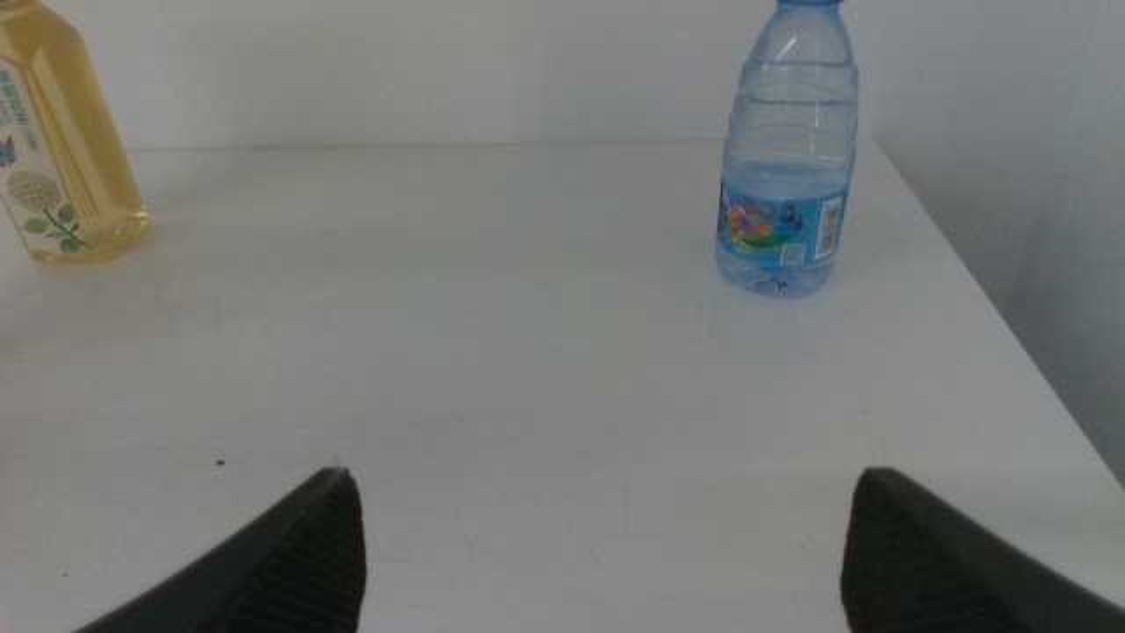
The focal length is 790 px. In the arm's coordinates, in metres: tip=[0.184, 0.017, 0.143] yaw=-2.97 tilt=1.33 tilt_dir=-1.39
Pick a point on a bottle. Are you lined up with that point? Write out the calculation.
Bottle: pixel (791, 134)
Where the gripper would land, going straight down: below the picture
Error right in the picture ≈ 0.102 m
Error up in the picture ≈ 0.292 m
Picture right, in the arm's axes = (cos(yaw), sin(yaw)) = (cos(-2.97), sin(-2.97)) = (-0.985, -0.171)
Picture up, in the arm's axes = (-sin(yaw), cos(yaw)) = (0.171, -0.985)
Move = error right × picture right + error up × picture up = 0.102 × (-0.985, -0.171) + 0.292 × (0.171, -0.985) = (-0.051, -0.305) m
Goal = tip + move = (0.184, 0.017) + (-0.051, -0.305) = (0.133, -0.288) m
Length of the move = √((-0.051)² + (-0.305)²) = 0.309 m
Lined up (within 0.02 m)? 0.309 ≥ 0.02, so no
